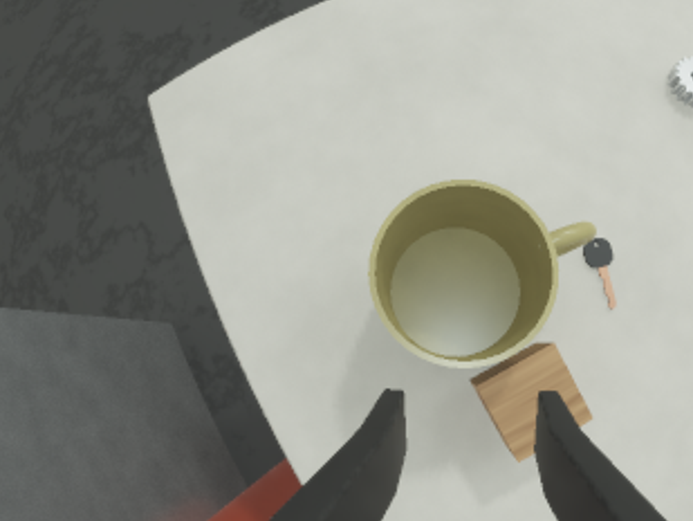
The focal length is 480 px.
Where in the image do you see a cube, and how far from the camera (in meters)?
(521, 394), 0.231 meters

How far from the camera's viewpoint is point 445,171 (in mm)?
308

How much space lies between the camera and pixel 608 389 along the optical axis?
0.868 ft

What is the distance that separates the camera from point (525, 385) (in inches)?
9.10

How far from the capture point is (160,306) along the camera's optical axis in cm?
100.1

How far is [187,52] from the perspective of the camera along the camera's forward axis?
1.111 metres

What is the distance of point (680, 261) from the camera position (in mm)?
269

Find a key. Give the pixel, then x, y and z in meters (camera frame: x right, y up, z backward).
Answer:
[602,261], at (0.163, 0.003, -0.276)

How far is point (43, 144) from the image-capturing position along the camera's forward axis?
1.159m

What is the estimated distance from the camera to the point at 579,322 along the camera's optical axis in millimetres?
276

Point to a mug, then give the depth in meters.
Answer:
(467, 272), 0.290 meters

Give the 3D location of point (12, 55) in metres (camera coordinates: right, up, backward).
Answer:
(-1.170, 0.710, -1.280)
